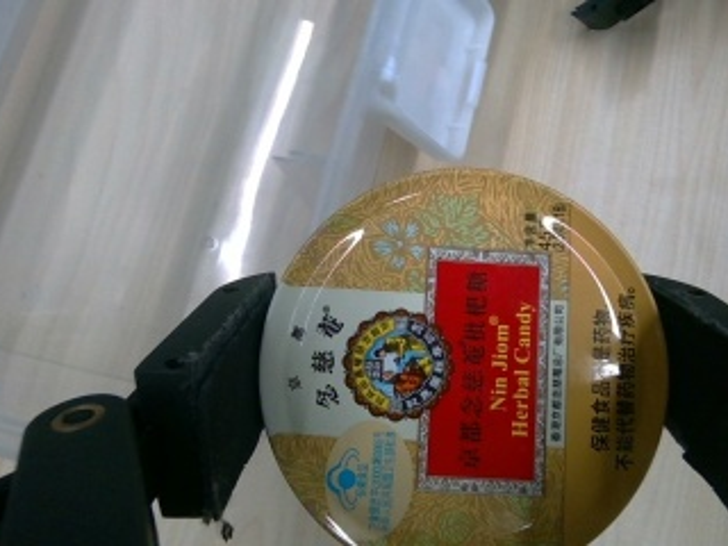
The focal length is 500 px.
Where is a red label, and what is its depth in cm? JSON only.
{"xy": [487, 310], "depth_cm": 8.2}
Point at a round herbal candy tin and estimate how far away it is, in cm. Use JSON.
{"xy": [462, 351], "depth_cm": 8.2}
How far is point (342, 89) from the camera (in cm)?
25.5
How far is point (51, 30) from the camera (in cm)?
25.9
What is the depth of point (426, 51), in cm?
17.4
